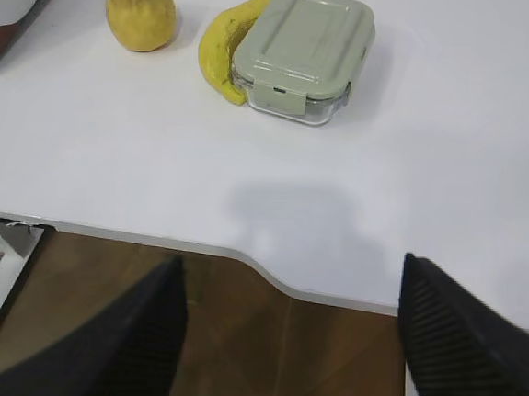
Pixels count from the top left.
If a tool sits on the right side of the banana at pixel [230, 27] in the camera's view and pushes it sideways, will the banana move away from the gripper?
yes
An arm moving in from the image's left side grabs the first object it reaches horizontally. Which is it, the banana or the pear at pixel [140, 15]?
the pear
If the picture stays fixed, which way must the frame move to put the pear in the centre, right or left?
left
